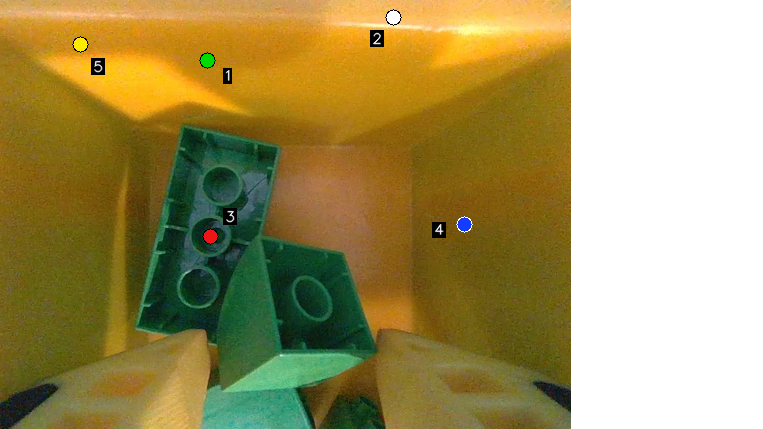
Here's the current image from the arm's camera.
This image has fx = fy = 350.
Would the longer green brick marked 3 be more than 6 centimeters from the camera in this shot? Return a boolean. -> true
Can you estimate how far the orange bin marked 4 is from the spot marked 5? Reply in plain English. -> Between the spot marked 5 and the orange bin marked 4, the distance is 10.4 centimeters.
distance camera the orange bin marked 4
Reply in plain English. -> The orange bin marked 4 is at a depth of 10.0 centimeters.
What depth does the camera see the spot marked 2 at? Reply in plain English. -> Seen from the camera, the spot marked 2 lies at a depth of 6.2 centimeters.
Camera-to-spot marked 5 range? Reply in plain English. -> The spot marked 5 is at a depth of 6.8 centimeters.
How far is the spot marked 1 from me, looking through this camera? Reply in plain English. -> Relative to the camera, the spot marked 1 sits at a depth of 7.4 centimeters.
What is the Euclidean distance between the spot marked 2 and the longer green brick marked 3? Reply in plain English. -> The spot marked 2 and the longer green brick marked 3 are 7.9 centimeters apart.
